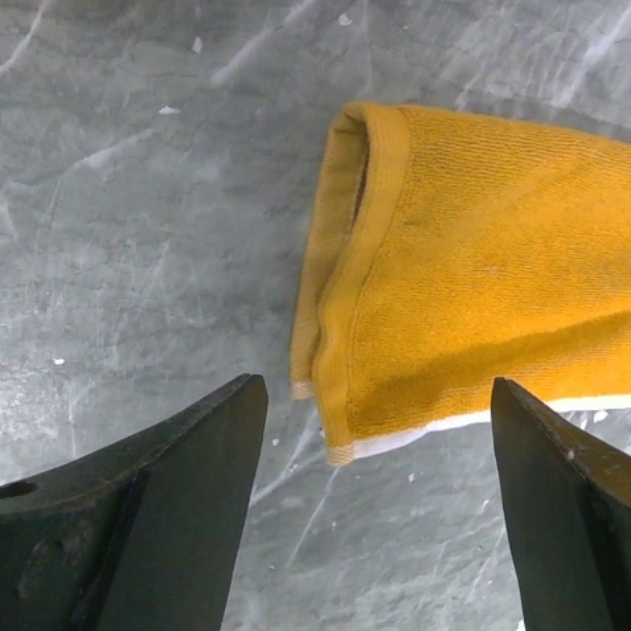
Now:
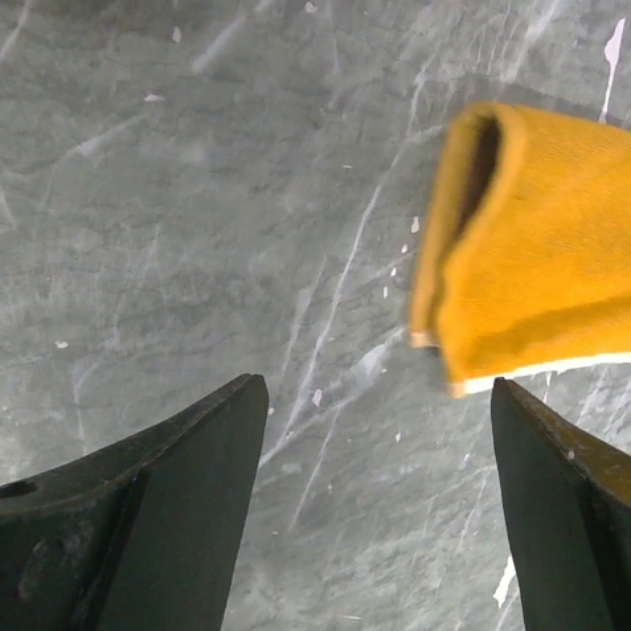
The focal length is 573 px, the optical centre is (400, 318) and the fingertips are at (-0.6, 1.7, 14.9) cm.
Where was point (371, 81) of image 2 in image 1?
[406, 100]
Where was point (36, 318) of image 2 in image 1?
[33, 332]
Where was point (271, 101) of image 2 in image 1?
[296, 118]
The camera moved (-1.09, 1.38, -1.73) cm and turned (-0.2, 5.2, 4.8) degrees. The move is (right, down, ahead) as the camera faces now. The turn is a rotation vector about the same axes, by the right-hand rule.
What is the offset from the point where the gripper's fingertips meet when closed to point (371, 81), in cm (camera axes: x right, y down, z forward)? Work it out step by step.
Same point in image 1: (406, 100)
Lens distortion: small
With the camera's turn undone = (406, 100) rotated by (0.2, -5.2, -4.8) degrees = (335, 99)
Shift in x = 335 - 371 = -36 px
Pixels from centre = 335 - 400 = -65 px
Depth = (focal length * move right - pixels from centre * move ahead) / shift = (573 * (-1.09) - (-65) * (-1.73)) / (-36) = (-624.57 - 112.45) / (-36) = -737.02 / (-36) = 20.5 cm
Right of the camera = (x - centre x) * depth / focal length = (371 - 400) * 20.5 / 573 = -1.0 cm
Down from the camera = (y - centre y) * depth / focal length = (81 - 318) * 20.5 / 573 = -8.5 cm
From the fingertips = (right, down, depth) - fingertips = (-1.0, -8.5, 20.5) - (-0.6, 1.7, 14.9) = (-0.4, -10.2, 5.6) cm
Between the fingers? no
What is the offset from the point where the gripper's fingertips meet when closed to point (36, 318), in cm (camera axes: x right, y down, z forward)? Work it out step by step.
Same point in image 1: (33, 332)
Lens distortion: small
With the camera's turn undone = (33, 332) rotated by (0.2, -5.2, -4.8) degrees = (-42, 366)
Shift in x = -42 - 36 = -78 px
Pixels from centre = -42 - 400 = -442 px
Depth = (focal length * move right - pixels from centre * move ahead) / shift = (573 * (-1.09) - (-442) * (-1.73)) / (-78) = (-624.57 - 764.66) / (-78) = -1389.23 / (-78) = 17.8 cm
Right of the camera ≈ -11.5 cm
Down from the camera ≈ 0.0 cm
From the fingertips = (right, down, depth) - fingertips = (-11.5, 0.0, 17.8) - (-0.6, 1.7, 14.9) = (-10.9, -1.7, 2.9) cm
Between the fingers? no
